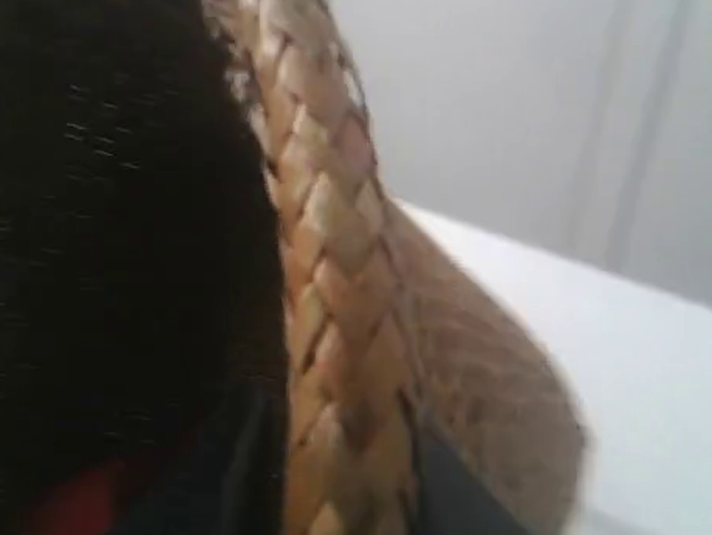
Question: What's the 3D distance the point at (669, 44) to the point at (603, 92)?
A. 91 millimeters B. 61 millimeters
Answer: B

Question: Pick the farther one: the point at (603, 73) or the point at (404, 512).
A. the point at (404, 512) B. the point at (603, 73)
Answer: B

Question: How far apart are the point at (655, 115) and the point at (608, 50) in real space, point to point?
A. 15 millimeters B. 31 millimeters C. 65 millimeters
Answer: C

Question: Let me check the distance from the point at (603, 73) to the point at (546, 322).
A. 219 millimeters B. 455 millimeters C. 946 millimeters D. 1968 millimeters
Answer: A

Question: I need to know: is the point at (669, 44) nearer the camera than the point at (546, 322) is?
A. Yes B. No
Answer: A

Question: In this picture, how far from the camera is the point at (603, 92)?
A. 1053 millimeters B. 630 millimeters
Answer: B

